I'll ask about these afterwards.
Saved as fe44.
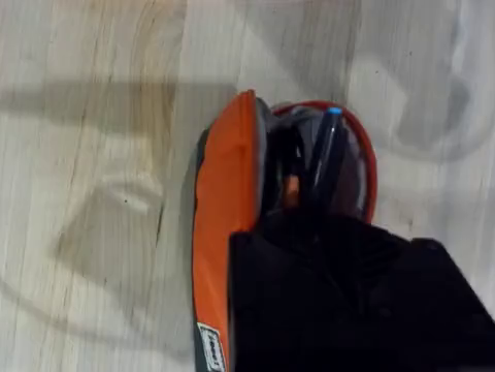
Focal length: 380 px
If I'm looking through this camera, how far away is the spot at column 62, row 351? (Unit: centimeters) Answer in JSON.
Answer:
{"estimate_cm": 26.5}
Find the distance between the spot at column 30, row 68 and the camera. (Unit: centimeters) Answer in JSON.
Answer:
{"estimate_cm": 25.0}
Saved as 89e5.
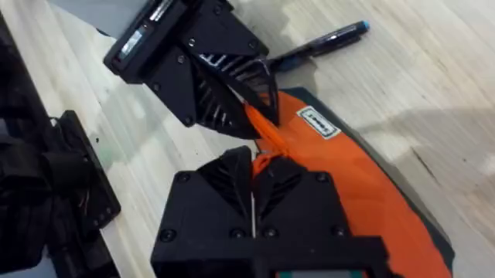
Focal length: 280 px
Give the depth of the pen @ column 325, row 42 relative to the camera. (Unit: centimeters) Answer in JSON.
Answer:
{"estimate_cm": 27.6}
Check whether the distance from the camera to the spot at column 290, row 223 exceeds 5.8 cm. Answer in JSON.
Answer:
{"estimate": true}
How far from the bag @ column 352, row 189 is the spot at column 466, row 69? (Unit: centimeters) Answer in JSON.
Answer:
{"estimate_cm": 14.2}
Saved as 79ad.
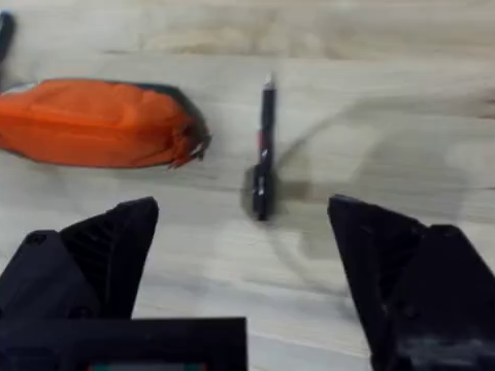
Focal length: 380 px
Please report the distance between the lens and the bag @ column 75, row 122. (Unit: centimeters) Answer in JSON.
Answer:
{"estimate_cm": 30.4}
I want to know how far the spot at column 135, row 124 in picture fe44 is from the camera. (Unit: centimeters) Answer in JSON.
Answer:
{"estimate_cm": 27.0}
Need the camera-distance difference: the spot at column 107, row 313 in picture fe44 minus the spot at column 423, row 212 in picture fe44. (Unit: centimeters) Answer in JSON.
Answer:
{"estimate_cm": -6.2}
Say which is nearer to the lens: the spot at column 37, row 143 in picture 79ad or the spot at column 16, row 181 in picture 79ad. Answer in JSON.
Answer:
{"estimate": "spot at column 37, row 143 in picture 79ad"}
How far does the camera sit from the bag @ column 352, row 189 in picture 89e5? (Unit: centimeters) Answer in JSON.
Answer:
{"estimate_cm": 20.7}
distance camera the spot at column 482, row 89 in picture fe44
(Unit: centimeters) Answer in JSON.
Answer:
{"estimate_cm": 34.1}
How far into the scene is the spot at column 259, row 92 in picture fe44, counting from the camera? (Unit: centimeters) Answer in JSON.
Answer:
{"estimate_cm": 29.2}
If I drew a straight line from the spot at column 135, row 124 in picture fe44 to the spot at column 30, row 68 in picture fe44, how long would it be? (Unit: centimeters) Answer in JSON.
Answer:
{"estimate_cm": 8.0}
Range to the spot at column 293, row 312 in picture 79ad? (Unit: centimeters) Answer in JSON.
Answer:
{"estimate_cm": 38.2}
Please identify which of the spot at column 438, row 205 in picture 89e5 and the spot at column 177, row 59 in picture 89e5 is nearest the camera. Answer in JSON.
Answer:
{"estimate": "spot at column 177, row 59 in picture 89e5"}
